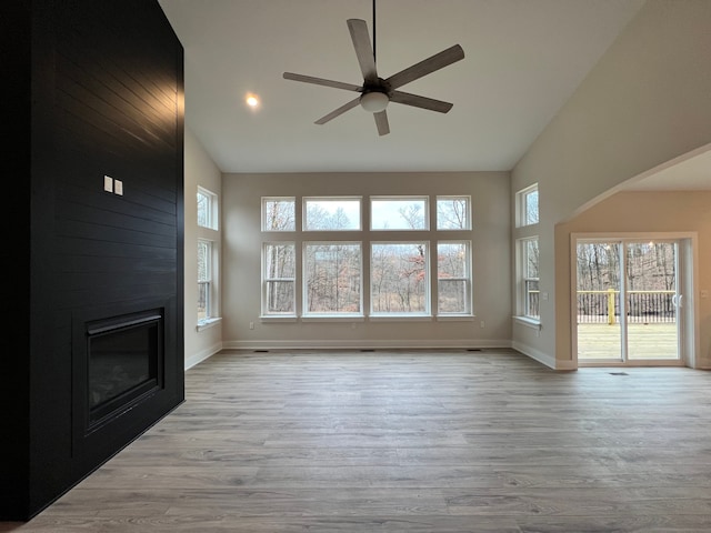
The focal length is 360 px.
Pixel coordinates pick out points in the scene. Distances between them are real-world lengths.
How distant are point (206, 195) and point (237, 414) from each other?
3.86 metres

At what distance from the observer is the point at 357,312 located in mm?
6453

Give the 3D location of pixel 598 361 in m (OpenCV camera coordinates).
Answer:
(3.50, 1.37, 5.13)

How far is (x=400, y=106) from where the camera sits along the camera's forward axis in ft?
15.1

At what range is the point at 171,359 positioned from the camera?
11.8 feet

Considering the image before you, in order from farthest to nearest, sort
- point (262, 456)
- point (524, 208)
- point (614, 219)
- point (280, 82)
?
point (524, 208)
point (614, 219)
point (280, 82)
point (262, 456)

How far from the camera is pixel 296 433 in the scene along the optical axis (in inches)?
118

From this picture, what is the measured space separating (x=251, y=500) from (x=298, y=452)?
588 millimetres

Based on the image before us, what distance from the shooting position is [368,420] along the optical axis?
10.7ft

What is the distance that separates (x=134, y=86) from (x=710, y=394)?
6.53 metres

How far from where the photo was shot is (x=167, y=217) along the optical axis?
3529 millimetres

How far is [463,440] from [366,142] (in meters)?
4.23

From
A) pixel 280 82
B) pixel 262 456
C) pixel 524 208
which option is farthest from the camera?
pixel 524 208

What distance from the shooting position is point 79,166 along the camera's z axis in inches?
94.3

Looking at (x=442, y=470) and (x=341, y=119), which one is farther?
(x=341, y=119)

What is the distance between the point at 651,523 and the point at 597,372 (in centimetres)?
329

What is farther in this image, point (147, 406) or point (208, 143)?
point (208, 143)

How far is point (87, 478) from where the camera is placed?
2377mm

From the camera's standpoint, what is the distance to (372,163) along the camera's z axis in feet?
19.8

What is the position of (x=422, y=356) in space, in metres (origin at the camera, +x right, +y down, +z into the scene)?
(1.07, 1.44, 5.65)

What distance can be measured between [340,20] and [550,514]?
13.7 feet

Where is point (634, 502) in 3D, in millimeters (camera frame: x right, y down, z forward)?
(1647, 1391, 2096)
